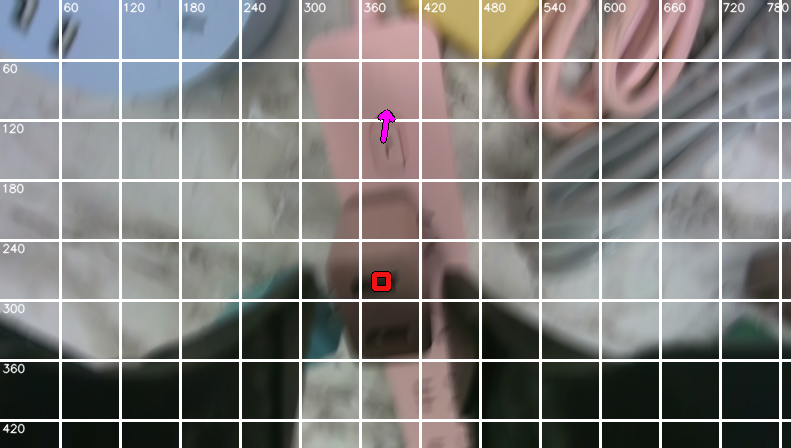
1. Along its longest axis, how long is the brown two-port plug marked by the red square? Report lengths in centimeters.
Roughly 5.6 cm
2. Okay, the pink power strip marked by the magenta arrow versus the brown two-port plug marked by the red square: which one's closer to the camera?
The brown two-port plug
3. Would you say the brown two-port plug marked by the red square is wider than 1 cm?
Yes
